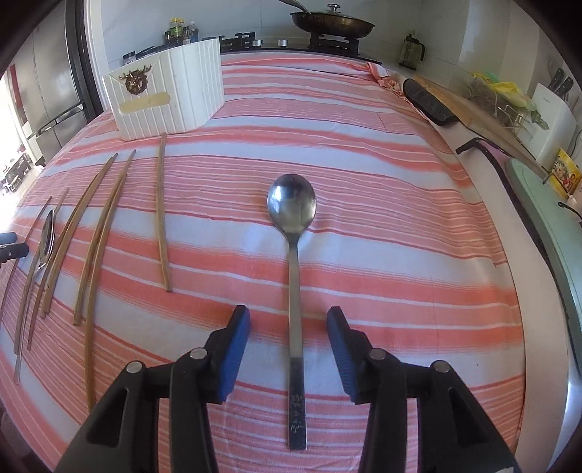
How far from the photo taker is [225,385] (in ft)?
0.224

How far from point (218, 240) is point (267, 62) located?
0.598 m

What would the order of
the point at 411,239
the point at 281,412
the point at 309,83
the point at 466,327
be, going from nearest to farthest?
the point at 281,412 → the point at 466,327 → the point at 411,239 → the point at 309,83

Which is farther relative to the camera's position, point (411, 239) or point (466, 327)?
point (411, 239)

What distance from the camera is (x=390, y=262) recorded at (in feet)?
0.485

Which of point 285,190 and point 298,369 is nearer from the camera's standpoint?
point 298,369

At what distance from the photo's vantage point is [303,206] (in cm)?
15.6

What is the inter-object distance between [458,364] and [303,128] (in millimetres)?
286

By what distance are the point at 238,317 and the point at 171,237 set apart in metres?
0.091

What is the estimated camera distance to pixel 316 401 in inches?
3.90

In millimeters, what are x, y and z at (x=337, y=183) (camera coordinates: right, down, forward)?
(45, -62, 191)

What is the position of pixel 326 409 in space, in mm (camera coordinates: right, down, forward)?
(21, 84, 96)

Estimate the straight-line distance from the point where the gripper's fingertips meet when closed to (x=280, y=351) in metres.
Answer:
0.024

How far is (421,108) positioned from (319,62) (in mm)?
320

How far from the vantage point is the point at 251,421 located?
0.301ft

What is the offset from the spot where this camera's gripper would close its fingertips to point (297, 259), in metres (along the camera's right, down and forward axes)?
(0.005, -0.031, 0.017)

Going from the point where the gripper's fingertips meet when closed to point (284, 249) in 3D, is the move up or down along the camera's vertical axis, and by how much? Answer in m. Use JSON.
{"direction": "up", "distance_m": 0.038}

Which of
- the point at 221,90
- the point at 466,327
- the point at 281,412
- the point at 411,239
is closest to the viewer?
the point at 281,412

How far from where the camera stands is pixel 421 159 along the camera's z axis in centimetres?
21.7

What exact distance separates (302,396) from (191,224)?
0.142 metres

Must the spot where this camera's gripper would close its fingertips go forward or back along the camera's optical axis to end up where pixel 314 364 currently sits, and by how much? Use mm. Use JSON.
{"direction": "back", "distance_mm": 18}

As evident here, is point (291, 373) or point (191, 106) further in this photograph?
point (191, 106)

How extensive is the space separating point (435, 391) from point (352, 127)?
0.296m

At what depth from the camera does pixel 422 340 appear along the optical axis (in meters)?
0.116

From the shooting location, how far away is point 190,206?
17.2 cm

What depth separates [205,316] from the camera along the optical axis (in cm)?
12.4

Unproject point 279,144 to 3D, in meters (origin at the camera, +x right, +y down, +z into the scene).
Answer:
(-0.008, -0.116, 0.224)
